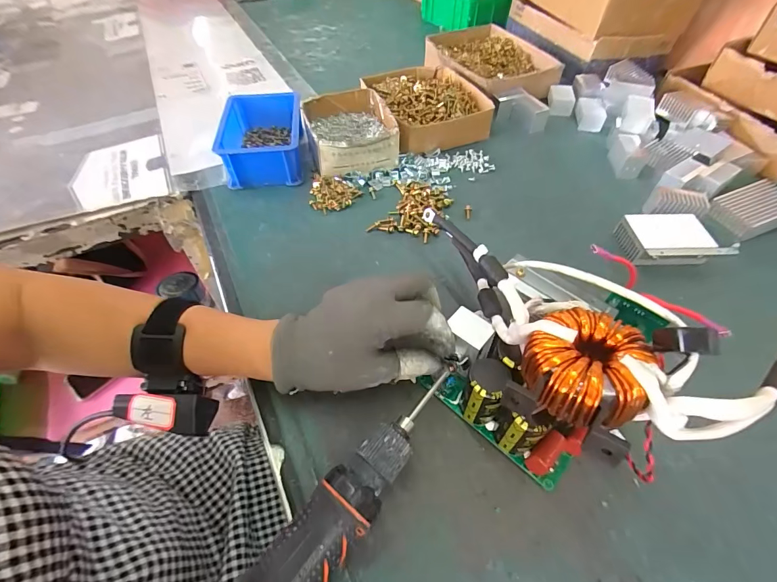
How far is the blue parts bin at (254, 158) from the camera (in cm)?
49.2
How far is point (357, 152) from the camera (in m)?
0.47
